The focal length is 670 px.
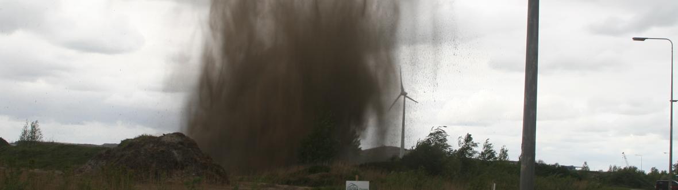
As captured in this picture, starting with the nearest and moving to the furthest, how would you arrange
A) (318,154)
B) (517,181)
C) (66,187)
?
(66,187), (517,181), (318,154)

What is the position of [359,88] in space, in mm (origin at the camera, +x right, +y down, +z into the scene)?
(1912, -620, 63188)

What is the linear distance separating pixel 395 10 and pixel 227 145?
64.9 ft

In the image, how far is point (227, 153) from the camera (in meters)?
62.2

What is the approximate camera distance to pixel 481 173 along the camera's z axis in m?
55.0

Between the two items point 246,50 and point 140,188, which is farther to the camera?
point 246,50

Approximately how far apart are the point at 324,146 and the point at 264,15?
1528 centimetres

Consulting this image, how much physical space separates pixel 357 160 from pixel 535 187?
22.8 m

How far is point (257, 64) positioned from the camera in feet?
206

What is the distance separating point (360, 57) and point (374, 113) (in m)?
5.42

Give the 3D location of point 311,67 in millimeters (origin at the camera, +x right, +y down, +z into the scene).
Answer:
(-2575, -2575, 63594)

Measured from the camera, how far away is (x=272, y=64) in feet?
205

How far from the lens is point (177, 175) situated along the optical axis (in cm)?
3547

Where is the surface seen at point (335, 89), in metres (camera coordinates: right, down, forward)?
(-0.30, -0.51, 63.44)

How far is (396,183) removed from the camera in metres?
32.9

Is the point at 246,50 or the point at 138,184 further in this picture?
the point at 246,50

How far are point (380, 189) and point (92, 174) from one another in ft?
41.6

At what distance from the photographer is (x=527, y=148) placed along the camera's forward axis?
1480cm

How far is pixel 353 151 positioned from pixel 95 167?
30817mm

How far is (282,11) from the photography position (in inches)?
2491

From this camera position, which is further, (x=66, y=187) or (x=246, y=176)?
(x=246, y=176)

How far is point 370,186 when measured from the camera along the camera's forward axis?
108 feet

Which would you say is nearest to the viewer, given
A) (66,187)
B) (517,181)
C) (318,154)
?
(66,187)
